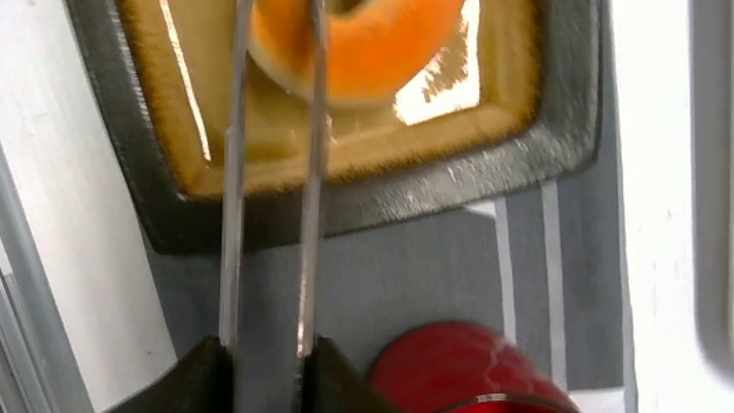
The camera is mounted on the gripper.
Quick check: is the red cup at (464, 383) within 7 centimeters of the fingertips on the gripper, as the crow flies?
Answer:
no
Which direction, right or left, takes the gripper farther from the doughnut at (381, 43)?
Answer:
left
Which way, up or down in the image, would the doughnut at (381, 43) have to slide to end up at the red cup at (464, 383)?
Answer:
down
Does a forward move of 20 centimeters leave the gripper's fingertips short of the doughnut at (381, 43)?
Answer:
no
